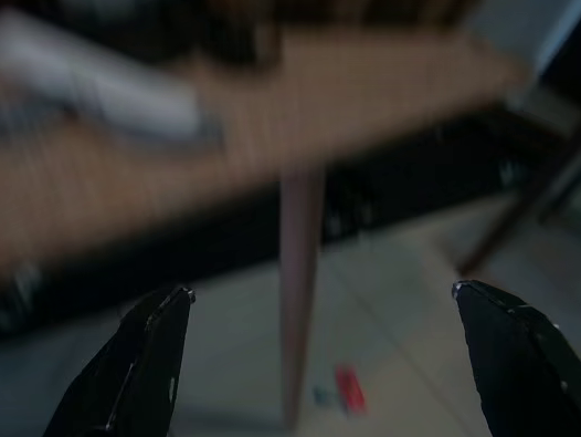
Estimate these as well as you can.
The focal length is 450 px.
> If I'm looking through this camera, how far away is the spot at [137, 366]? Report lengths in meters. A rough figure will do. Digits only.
0.07
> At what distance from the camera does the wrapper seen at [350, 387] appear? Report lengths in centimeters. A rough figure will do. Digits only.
95
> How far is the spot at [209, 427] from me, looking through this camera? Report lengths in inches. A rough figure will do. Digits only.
32
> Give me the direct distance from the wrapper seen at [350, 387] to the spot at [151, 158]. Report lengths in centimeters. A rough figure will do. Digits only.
87
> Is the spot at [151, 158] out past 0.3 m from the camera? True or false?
False.
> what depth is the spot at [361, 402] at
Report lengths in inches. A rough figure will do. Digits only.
37
